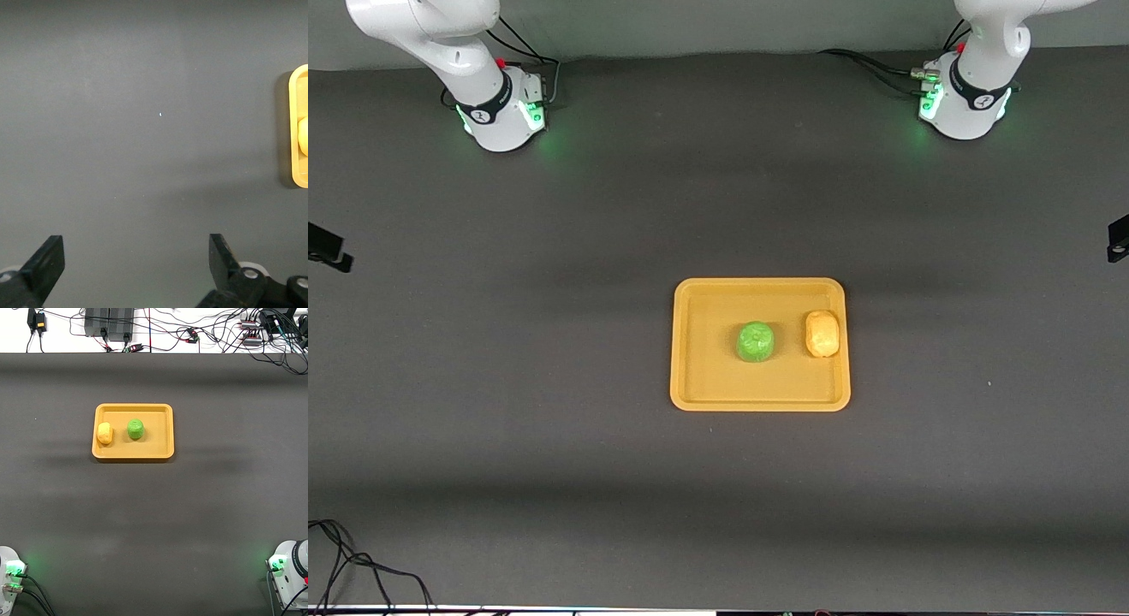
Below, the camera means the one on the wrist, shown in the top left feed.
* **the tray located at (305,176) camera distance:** 0.555 m
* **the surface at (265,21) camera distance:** 0.511 m
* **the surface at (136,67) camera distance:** 0.531 m
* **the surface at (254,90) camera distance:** 0.537 m
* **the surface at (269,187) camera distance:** 0.576 m
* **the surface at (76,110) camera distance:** 0.549 m
